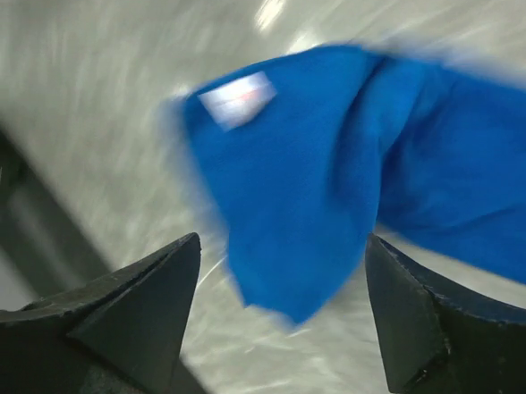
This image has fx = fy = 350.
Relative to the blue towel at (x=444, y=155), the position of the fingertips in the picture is lower.
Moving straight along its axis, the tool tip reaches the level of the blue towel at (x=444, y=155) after 7 in.
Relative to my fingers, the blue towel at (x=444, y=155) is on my right.
